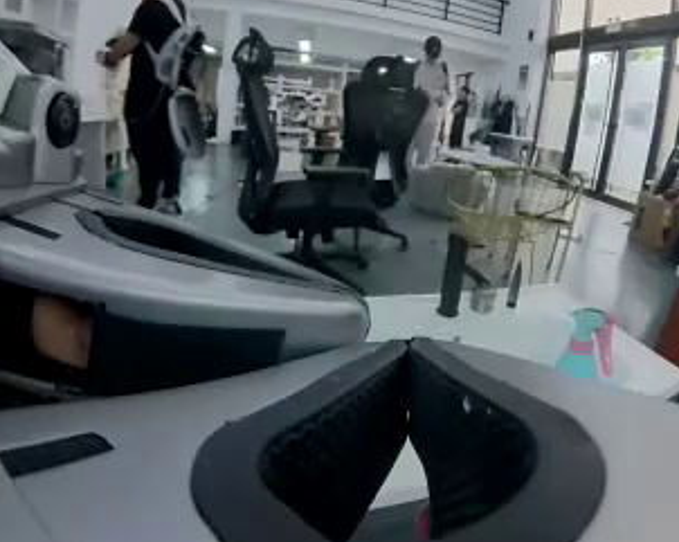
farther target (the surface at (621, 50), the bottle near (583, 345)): The surface at (621, 50).
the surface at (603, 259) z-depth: 7 feet.
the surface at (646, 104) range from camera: 9 feet.
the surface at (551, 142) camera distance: 15 feet.
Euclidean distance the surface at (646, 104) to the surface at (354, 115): 13 feet.
